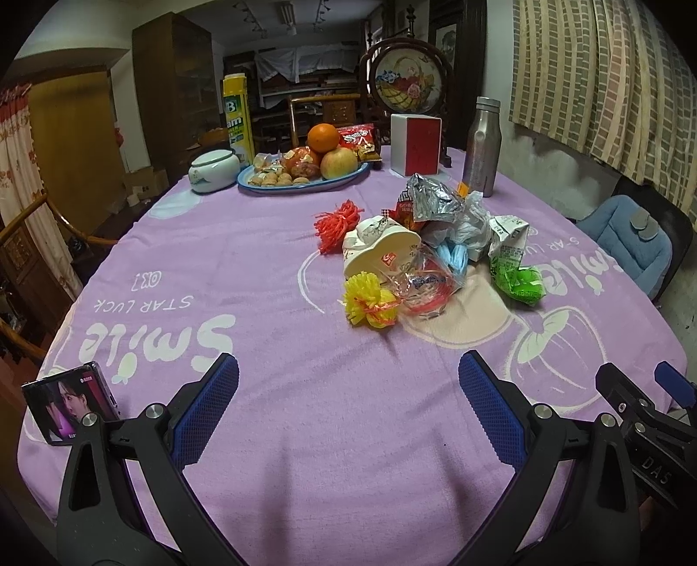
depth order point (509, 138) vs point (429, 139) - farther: point (509, 138)
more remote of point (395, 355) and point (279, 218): point (279, 218)
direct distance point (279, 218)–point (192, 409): 39.2 cm
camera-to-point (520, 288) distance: 25.1 cm
